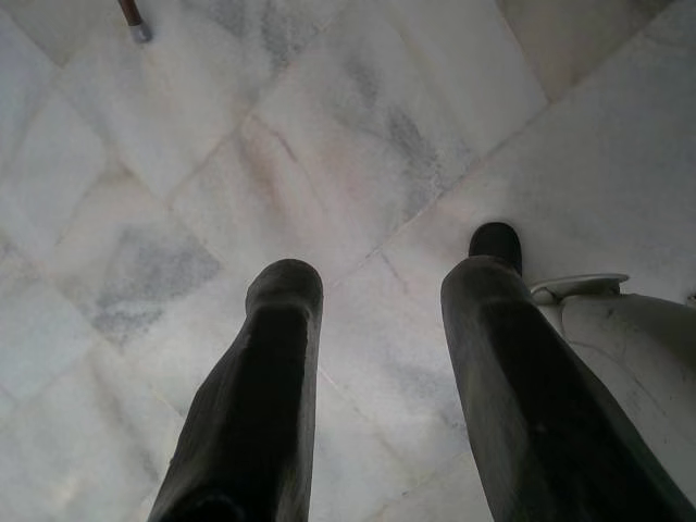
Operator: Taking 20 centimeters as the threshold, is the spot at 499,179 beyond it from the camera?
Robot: Yep
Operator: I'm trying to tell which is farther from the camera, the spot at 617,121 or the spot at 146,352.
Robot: The spot at 146,352
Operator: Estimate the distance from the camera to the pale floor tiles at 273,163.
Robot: 63.9 centimeters
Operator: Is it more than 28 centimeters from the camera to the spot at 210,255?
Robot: Yep
